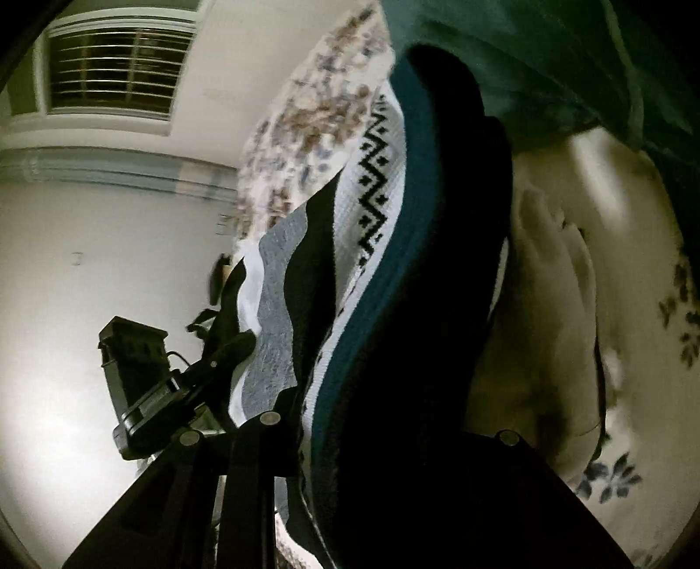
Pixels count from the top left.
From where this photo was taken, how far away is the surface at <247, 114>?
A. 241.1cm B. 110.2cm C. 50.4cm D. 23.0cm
B
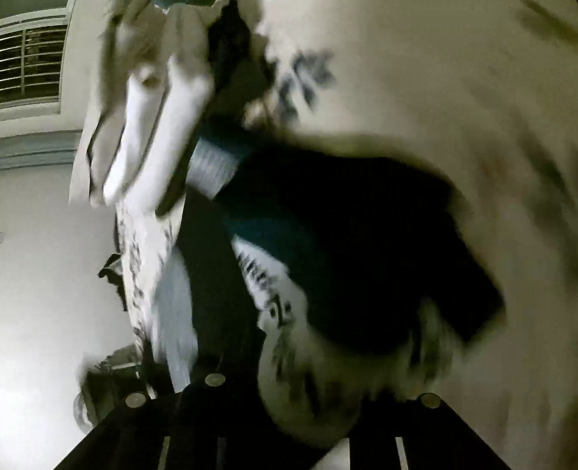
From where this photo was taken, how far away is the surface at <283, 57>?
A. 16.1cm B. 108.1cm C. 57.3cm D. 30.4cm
A
